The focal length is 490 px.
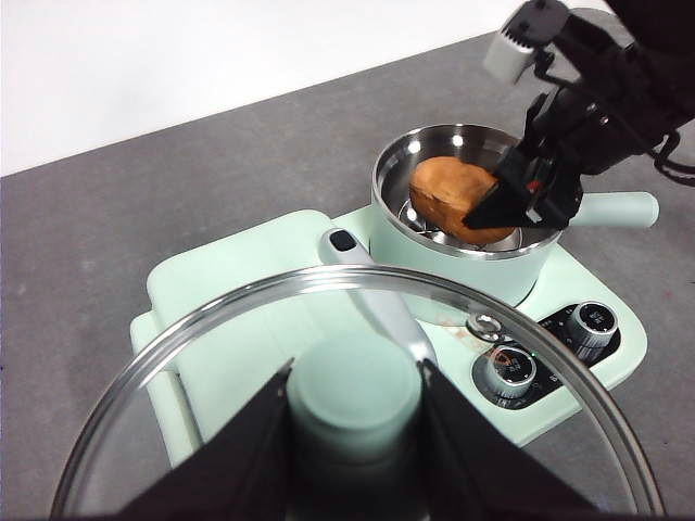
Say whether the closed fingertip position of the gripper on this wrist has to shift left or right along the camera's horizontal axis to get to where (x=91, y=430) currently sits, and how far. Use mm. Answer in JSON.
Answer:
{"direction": "left", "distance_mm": 78}

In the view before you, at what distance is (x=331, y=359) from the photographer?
110 mm

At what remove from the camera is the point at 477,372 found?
1.232 feet

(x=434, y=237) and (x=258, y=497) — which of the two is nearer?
(x=258, y=497)

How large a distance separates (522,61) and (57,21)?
19.42 inches

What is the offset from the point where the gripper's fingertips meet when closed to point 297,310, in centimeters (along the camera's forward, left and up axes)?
(25.6, 4.6, -0.9)

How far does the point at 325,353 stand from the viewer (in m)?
0.112

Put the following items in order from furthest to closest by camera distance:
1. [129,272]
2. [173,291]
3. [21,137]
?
[21,137]
[129,272]
[173,291]

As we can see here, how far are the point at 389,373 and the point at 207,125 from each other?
0.653 m

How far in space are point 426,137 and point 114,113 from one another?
42.3 centimetres

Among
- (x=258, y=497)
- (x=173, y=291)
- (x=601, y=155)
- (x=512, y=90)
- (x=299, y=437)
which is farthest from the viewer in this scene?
(x=512, y=90)

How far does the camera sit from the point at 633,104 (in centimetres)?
30.5

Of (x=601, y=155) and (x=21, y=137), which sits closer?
(x=601, y=155)

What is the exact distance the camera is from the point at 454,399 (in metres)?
0.098

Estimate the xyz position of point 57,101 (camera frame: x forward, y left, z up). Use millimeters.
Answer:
(586, 353, 189)

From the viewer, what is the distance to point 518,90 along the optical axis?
74.3cm

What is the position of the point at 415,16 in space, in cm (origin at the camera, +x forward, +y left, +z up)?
(76.5, -9.2, 37.8)

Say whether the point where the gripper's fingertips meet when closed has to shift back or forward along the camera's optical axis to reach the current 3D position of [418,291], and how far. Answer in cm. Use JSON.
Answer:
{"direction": "forward", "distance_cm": 6.9}

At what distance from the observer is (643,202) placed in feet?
1.353

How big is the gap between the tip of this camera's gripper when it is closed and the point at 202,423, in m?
0.238

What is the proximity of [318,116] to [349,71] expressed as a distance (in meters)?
0.124

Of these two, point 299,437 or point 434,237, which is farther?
point 434,237

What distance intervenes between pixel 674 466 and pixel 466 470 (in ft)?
1.368

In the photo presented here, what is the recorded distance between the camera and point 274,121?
2.264ft

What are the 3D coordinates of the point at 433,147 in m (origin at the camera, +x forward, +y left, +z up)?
(0.444, -0.070, 0.103)

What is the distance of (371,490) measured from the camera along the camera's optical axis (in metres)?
0.105

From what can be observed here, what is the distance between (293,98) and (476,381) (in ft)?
1.702
